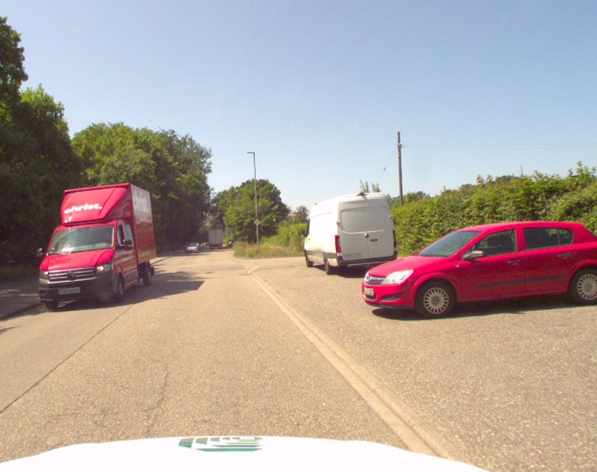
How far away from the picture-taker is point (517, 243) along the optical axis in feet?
31.0

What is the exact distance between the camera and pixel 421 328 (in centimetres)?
806

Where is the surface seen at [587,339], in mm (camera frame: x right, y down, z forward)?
(3386, 1231, 6907)

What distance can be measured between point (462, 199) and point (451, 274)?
993cm

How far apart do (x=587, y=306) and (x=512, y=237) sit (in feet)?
4.98

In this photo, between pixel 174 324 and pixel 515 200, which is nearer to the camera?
pixel 174 324

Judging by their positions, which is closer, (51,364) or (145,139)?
(51,364)

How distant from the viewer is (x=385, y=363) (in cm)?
622

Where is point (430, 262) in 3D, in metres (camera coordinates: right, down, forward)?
(2.11, 0.45, 9.13)

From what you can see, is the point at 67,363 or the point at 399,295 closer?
the point at 67,363

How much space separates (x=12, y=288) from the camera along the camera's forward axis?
18.2 meters

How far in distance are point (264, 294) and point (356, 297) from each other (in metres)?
2.89

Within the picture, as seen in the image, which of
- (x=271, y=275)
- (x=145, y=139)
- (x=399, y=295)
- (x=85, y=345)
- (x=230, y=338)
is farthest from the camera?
(x=145, y=139)

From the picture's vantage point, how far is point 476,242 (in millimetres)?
10618

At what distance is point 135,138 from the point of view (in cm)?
7427

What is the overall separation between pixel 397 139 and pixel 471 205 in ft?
68.4

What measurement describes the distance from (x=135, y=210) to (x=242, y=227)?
44222mm

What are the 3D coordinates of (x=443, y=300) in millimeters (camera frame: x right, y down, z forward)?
(2309, 1053, 9096)

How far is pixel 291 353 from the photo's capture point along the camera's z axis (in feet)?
22.2

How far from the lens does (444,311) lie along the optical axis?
901 centimetres

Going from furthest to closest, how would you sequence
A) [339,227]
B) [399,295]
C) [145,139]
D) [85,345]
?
[145,139]
[339,227]
[399,295]
[85,345]

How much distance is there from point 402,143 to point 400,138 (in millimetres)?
1355

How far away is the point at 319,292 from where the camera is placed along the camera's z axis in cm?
1345
